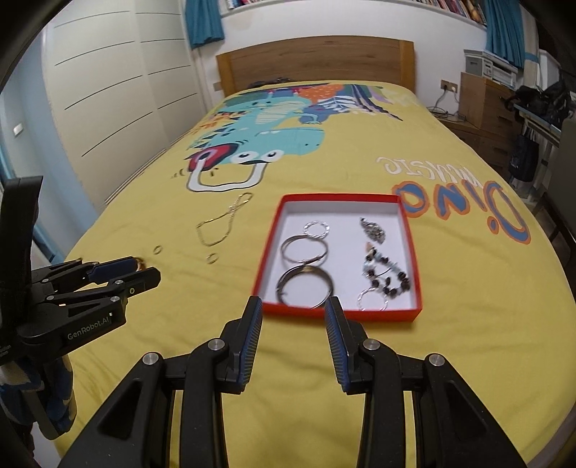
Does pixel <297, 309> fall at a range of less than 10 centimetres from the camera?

No.

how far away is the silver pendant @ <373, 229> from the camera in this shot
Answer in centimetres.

Around 34.0 centimetres.

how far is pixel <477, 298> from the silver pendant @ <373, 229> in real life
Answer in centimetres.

They're about 20.2 centimetres apart.

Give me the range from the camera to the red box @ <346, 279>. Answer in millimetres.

Close to 293 millimetres.

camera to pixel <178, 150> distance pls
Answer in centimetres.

85.4 centimetres from the camera.

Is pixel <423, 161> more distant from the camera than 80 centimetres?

No.

